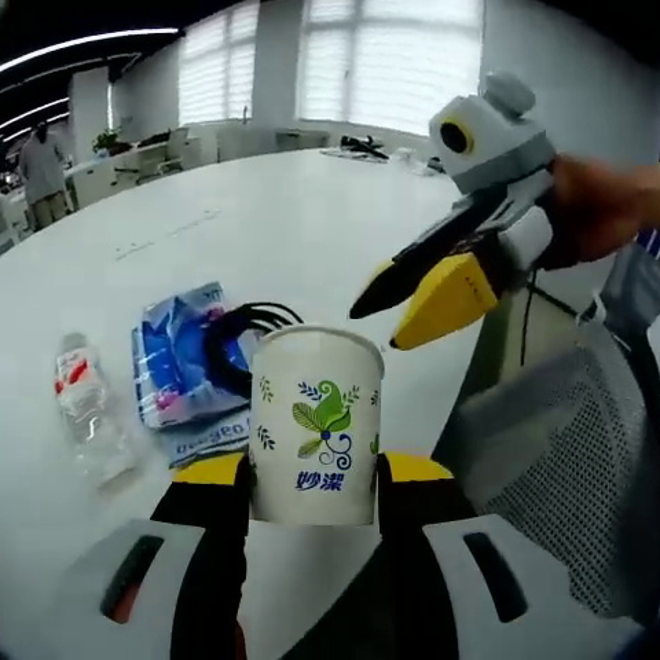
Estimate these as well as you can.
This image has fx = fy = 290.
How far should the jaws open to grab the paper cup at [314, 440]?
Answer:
roughly 5.3 centimeters
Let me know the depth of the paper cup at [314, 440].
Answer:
roughly 10.3 centimeters
